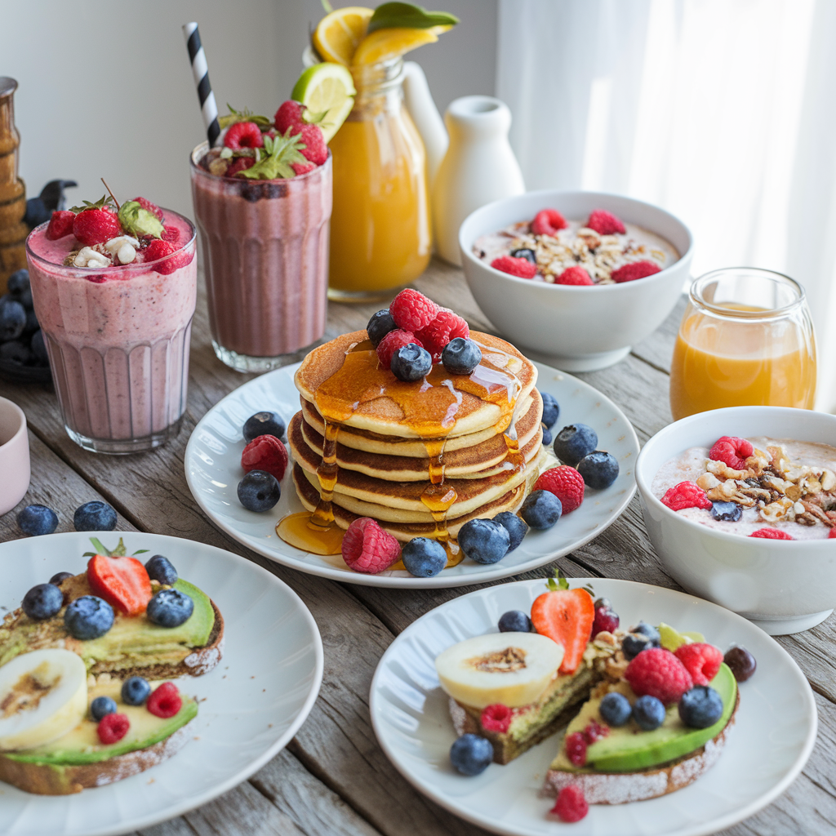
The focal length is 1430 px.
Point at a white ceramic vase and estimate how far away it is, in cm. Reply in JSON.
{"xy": [473, 168], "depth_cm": 102.9}
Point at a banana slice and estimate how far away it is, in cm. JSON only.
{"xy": [499, 668], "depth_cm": 65.7}
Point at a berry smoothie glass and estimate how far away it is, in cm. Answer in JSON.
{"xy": [116, 340], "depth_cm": 81.2}
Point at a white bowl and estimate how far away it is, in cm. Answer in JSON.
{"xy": [571, 307], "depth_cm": 88.8}
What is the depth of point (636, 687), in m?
0.647
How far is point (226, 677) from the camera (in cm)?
68.9
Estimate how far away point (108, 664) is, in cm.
67.7
